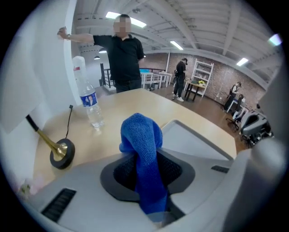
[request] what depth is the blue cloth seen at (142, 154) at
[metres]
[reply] 0.075
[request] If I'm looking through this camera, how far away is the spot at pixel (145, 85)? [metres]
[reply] 3.479
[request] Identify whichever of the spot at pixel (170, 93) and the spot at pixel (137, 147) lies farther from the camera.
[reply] spot at pixel (170, 93)
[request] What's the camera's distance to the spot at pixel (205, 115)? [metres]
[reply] 1.915
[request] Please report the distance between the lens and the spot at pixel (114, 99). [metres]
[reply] 0.520
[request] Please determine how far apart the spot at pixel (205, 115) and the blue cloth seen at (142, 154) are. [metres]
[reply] 2.822
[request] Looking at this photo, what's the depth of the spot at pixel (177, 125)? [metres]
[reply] 0.317
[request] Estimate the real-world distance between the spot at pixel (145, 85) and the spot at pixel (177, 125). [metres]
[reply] 3.555
